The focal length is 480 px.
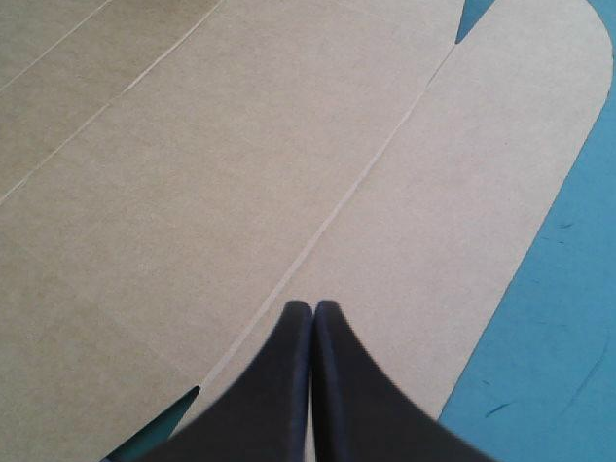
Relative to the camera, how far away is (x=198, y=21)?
0.38 m

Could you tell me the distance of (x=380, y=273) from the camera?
0.851 ft

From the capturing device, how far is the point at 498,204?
27.2 centimetres

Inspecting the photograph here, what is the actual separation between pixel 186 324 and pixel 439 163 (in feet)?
0.56

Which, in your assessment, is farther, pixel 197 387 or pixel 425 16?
pixel 425 16

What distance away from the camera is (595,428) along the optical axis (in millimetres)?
216

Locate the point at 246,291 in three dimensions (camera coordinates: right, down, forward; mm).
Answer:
(-33, 33, 263)

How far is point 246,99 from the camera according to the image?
0.33 meters

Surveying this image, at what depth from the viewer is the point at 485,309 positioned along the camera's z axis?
0.24 metres

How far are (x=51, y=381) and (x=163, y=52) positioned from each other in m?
0.24

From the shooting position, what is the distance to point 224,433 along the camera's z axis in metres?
0.07

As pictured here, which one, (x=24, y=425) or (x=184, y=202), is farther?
(x=184, y=202)

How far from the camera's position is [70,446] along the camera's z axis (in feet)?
0.77

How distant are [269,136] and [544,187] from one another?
0.551ft

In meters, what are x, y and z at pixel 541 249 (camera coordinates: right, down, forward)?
(0.123, 0.010, 0.257)

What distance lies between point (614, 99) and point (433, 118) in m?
0.11

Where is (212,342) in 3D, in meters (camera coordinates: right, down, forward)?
(-0.049, 0.057, 0.251)

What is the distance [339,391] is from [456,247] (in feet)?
0.65

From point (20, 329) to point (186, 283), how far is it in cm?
9.1

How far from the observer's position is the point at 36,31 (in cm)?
38.9

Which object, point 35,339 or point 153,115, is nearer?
point 35,339
